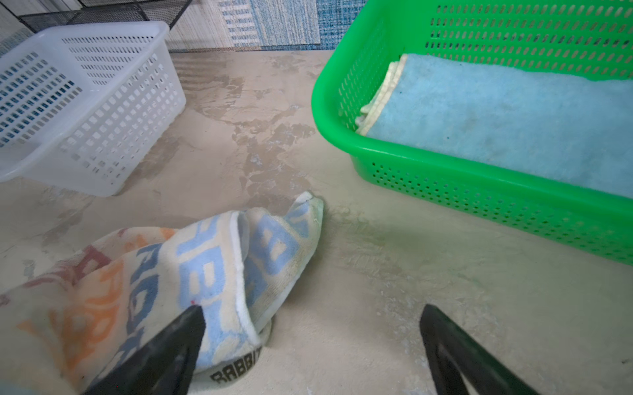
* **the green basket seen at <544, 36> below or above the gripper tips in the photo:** above
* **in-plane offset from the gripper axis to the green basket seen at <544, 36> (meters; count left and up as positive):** (-0.26, 0.12)
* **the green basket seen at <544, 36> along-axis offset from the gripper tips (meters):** 0.23
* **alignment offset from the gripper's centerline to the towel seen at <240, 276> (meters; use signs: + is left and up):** (0.05, -0.03)
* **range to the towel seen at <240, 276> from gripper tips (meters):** 0.08
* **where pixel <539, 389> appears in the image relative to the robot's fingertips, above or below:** below
